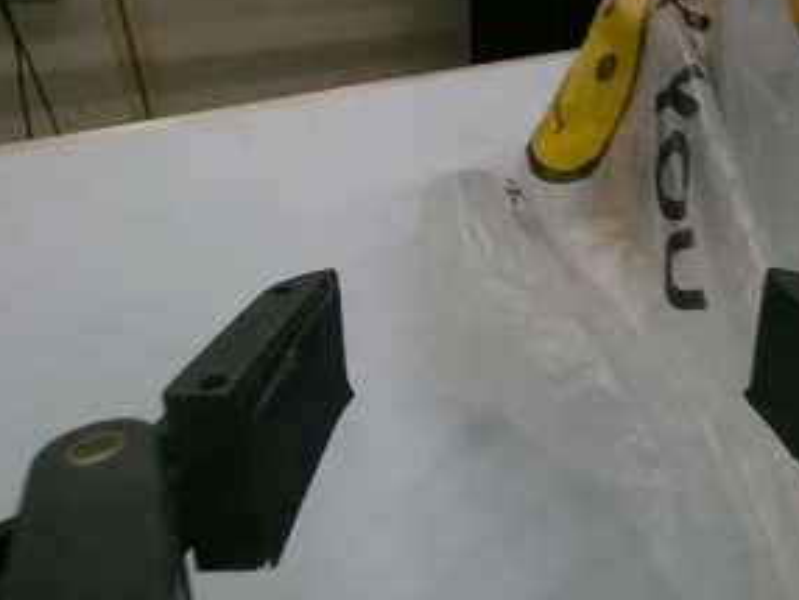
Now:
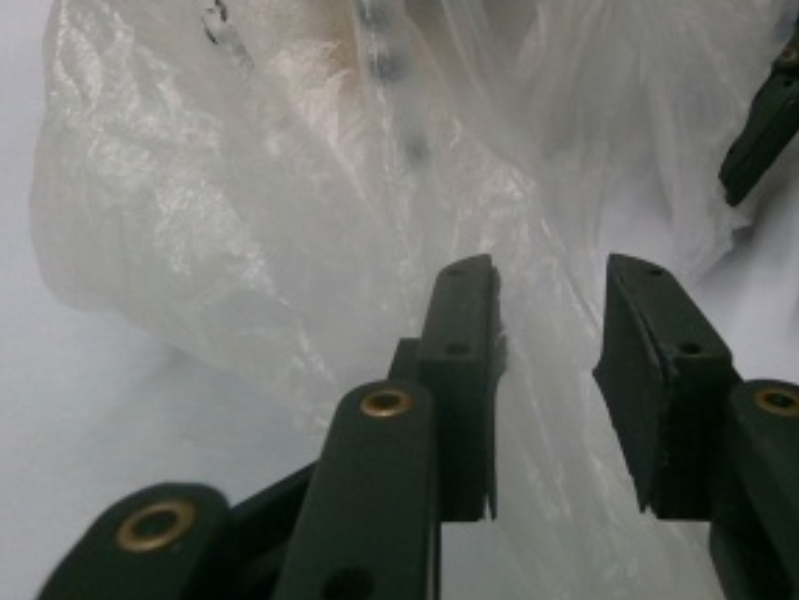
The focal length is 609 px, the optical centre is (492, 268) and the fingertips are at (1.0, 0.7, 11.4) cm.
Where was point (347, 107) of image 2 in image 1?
[628, 269]
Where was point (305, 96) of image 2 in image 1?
[595, 260]
